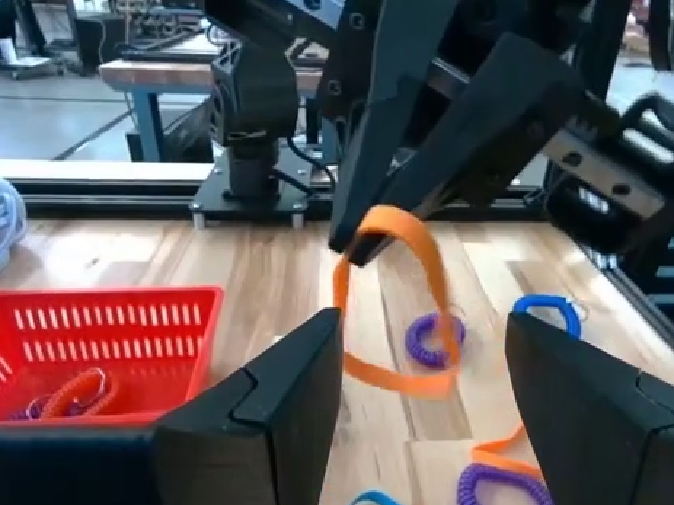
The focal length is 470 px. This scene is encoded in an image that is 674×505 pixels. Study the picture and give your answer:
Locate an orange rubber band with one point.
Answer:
(389, 304)

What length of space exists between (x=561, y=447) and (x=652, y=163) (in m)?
0.118

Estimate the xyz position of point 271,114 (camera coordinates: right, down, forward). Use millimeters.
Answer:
(-65, -141, 490)

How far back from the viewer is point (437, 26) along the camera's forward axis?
125mm

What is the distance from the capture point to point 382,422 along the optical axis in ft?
0.972

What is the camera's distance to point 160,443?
3.7 cm

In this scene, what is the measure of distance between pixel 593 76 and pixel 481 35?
1.405 feet

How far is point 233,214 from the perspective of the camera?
1.759ft

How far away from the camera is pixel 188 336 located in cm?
33.6

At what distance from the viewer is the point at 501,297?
1.359ft

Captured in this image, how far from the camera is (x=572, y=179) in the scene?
0.560 feet

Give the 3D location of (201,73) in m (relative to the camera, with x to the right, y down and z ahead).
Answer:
(-0.380, -0.508, 1.383)

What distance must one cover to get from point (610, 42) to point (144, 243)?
52.3 centimetres

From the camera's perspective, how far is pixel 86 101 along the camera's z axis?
3986 mm

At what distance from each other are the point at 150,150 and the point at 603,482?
1715 mm

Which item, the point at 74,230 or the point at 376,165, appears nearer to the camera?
the point at 376,165

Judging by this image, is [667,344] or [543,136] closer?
[543,136]

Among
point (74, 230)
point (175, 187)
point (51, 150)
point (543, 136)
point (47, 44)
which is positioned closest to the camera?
point (543, 136)
